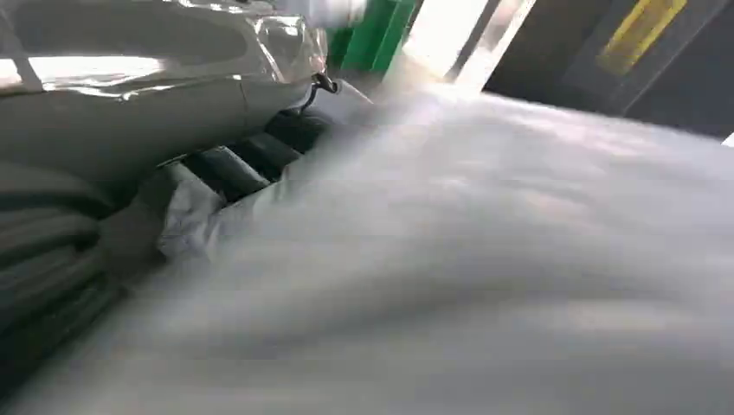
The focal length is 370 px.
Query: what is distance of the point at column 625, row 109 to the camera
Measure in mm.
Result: Approximately 204 mm
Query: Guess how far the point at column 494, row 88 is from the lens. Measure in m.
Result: Approximately 0.250 m
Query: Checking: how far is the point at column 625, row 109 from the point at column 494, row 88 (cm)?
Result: Approximately 7.9 cm
